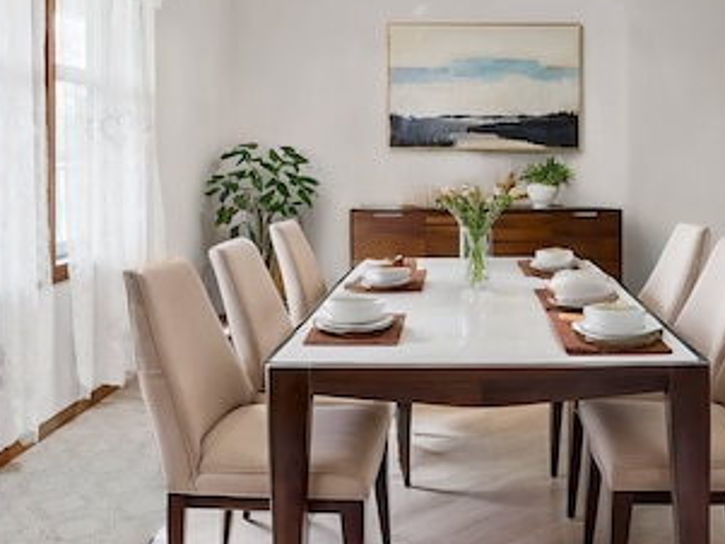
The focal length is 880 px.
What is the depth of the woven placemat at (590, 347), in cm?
192.4
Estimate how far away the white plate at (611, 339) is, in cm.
194.2
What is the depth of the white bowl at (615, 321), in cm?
195.9
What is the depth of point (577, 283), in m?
2.467
